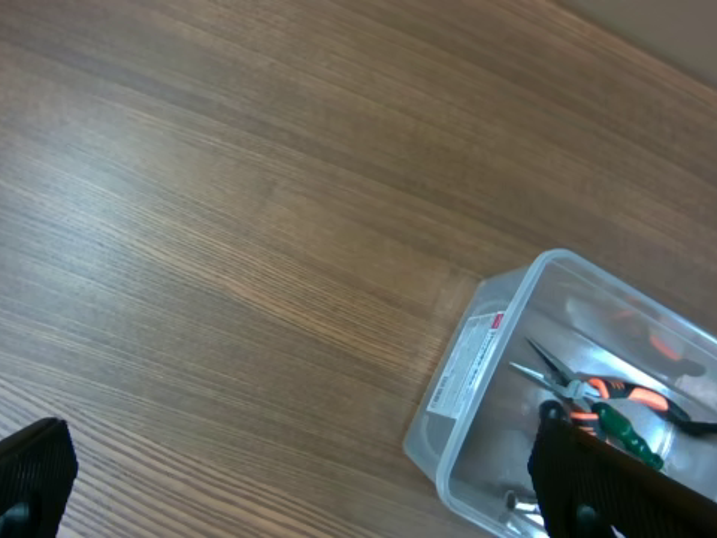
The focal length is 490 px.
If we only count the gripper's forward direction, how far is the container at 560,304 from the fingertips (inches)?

About 11.7in.

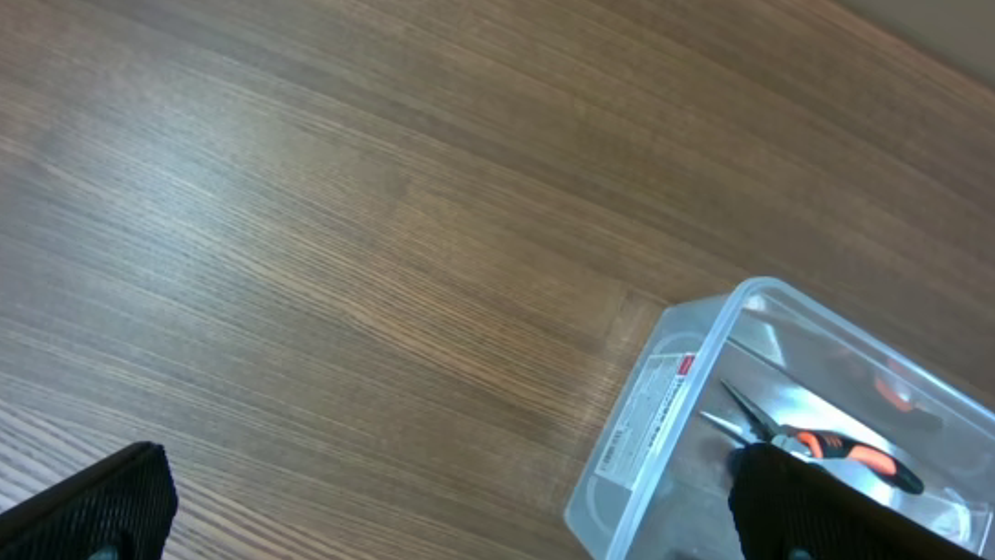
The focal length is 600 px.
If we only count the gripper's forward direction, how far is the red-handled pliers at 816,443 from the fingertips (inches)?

About 9.5in.

